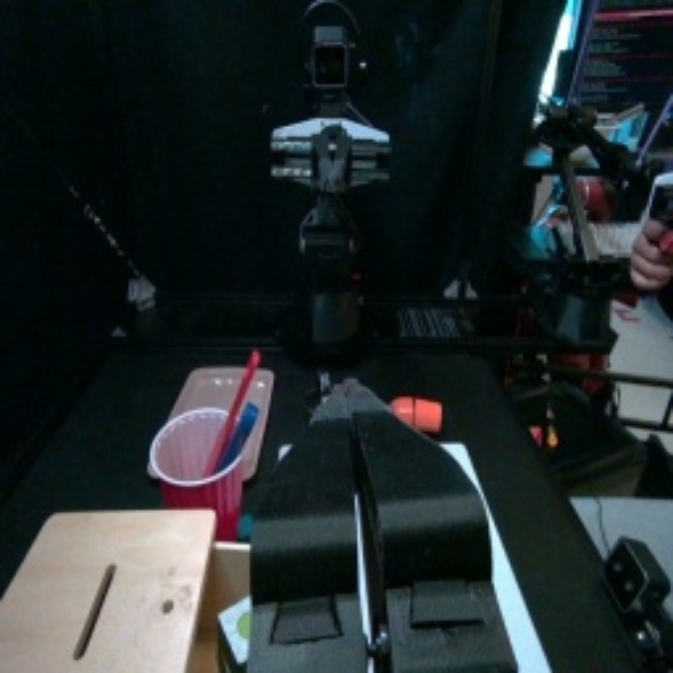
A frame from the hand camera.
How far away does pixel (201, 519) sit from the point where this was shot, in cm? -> 33.3 centimeters.
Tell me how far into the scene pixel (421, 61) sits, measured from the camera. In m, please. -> 0.778 meters.
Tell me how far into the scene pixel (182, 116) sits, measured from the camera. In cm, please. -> 82.6 centimeters.
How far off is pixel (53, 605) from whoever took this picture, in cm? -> 28.0 centimeters.
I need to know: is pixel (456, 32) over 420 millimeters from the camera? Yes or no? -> Yes.
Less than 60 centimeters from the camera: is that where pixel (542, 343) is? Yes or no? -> No.
